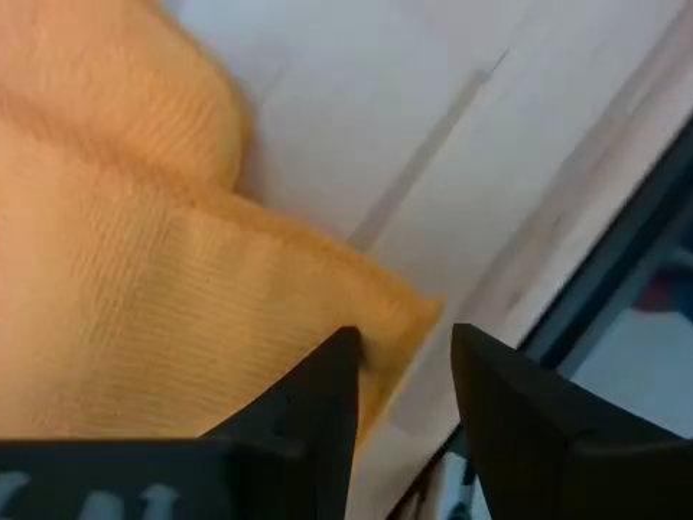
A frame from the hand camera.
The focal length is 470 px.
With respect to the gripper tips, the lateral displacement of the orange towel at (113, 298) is 2.7 inches to the left.
